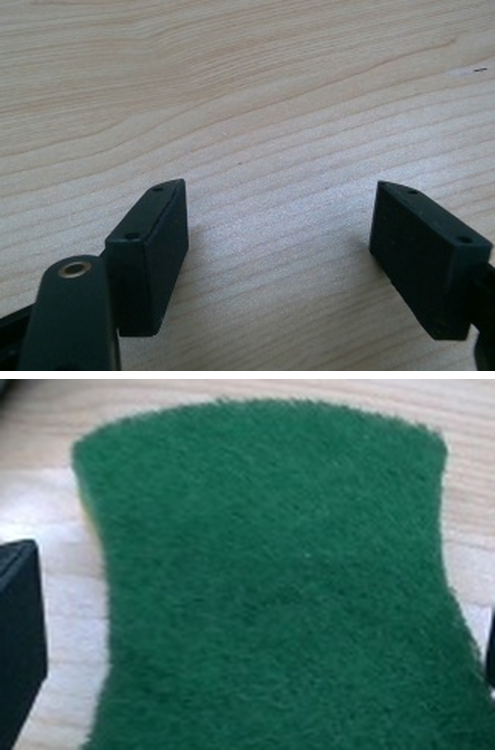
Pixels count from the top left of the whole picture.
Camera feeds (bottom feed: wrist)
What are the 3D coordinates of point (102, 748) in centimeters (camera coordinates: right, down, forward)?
(-2.3, 2.8, 9.9)

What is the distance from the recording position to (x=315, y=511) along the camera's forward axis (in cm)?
11.9

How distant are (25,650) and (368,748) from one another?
0.05 m

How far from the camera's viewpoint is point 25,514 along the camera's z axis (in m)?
0.15

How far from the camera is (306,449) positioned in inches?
5.01

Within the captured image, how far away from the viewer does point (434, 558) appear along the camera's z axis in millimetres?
117

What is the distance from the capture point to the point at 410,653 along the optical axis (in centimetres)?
10.6

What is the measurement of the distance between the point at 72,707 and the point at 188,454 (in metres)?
0.06

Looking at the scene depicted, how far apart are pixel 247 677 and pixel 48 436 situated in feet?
0.31

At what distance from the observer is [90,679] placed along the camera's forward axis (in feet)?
0.43

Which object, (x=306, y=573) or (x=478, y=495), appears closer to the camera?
(x=306, y=573)

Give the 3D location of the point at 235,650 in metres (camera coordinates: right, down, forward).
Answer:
(-0.002, 0.014, 0.104)

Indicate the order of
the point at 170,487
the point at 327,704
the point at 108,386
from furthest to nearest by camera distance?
the point at 108,386 → the point at 170,487 → the point at 327,704

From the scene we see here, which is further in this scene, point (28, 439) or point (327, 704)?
point (28, 439)

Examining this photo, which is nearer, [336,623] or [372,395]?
[336,623]

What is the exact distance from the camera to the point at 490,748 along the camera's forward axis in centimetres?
9.3

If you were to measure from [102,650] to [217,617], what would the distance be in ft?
0.12

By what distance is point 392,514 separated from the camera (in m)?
0.12

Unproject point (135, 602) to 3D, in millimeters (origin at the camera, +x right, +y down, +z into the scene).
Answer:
(-19, 7, 110)

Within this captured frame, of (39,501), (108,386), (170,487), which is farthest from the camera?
(108,386)

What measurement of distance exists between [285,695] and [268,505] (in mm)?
37

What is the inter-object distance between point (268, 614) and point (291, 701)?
0.050ft

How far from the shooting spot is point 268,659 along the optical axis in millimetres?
104
